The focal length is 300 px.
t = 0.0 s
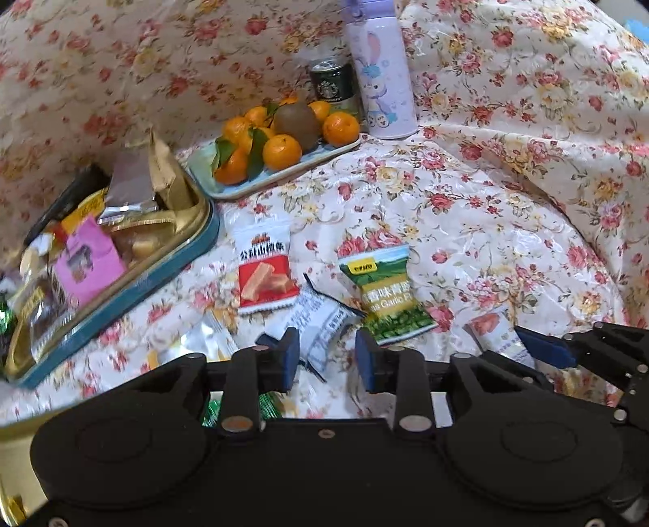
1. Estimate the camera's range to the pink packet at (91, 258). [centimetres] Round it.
It's 21 centimeters away.
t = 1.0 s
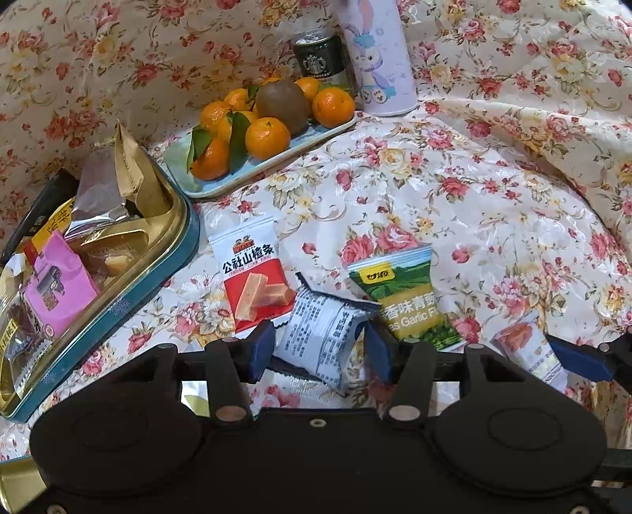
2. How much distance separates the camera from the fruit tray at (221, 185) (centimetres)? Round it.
I'd estimate 22 centimeters.
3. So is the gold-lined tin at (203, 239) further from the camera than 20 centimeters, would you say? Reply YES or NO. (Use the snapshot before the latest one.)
YES
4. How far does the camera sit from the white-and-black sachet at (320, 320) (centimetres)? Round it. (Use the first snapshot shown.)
I'd say 19 centimeters.
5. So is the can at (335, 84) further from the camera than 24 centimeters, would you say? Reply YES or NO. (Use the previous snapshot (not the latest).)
YES
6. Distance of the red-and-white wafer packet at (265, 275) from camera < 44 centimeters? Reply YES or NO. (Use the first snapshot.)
YES
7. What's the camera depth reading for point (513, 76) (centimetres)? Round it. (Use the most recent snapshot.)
Its depth is about 20 centimeters.
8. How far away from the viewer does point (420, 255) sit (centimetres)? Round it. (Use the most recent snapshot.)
About 17 centimeters.
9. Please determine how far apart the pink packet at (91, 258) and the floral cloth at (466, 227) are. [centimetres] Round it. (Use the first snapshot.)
It comes to 34 centimeters.
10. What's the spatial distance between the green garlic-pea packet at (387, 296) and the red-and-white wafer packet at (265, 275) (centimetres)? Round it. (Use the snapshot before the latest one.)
It comes to 9 centimeters.
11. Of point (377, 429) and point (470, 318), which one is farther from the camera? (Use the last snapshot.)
Point (470, 318) is further.
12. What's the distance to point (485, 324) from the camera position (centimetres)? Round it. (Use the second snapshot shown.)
It's 16 centimeters away.
